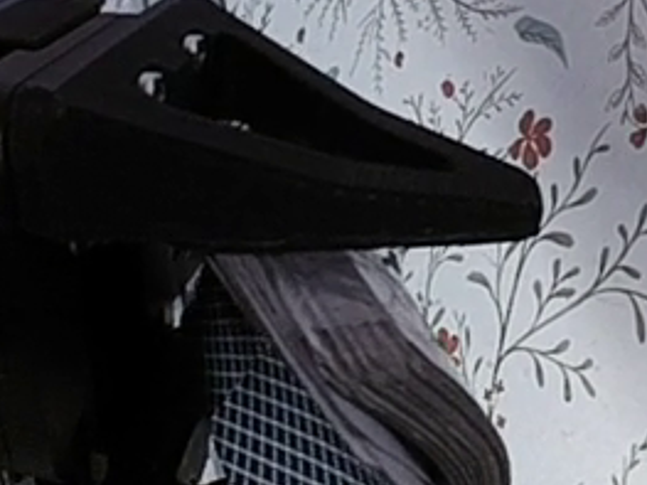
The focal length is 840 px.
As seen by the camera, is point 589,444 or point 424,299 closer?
point 589,444

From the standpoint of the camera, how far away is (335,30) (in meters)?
0.378

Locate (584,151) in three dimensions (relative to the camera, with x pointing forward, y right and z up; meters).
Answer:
(0.248, 0.080, 0.028)

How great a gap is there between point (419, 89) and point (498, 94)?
44 millimetres

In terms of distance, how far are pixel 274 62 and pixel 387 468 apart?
0.257ft

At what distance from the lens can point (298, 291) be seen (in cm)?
11.2

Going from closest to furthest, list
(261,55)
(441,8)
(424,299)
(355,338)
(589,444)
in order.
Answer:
1. (355,338)
2. (261,55)
3. (589,444)
4. (424,299)
5. (441,8)

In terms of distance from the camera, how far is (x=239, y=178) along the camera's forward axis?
0.114 metres

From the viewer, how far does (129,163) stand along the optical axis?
0.362 feet

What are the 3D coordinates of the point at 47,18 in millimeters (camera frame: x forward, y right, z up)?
(134, -48, 37)

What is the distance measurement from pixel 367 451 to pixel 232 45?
0.081 metres

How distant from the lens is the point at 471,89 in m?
0.296

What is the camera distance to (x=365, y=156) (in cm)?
14.4

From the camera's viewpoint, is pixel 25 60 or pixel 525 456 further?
pixel 525 456

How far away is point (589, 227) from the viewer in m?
0.241

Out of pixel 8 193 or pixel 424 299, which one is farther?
pixel 424 299

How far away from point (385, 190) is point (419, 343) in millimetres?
28

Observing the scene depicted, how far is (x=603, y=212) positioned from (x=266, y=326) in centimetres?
15.8

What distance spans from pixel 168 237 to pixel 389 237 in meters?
0.032

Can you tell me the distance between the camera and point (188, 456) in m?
0.160

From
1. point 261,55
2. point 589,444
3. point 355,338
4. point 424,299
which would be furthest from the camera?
point 424,299

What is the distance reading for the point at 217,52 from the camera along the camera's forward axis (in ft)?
0.487

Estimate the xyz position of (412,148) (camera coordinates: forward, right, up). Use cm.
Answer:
(13.9, 1.5, 1.6)
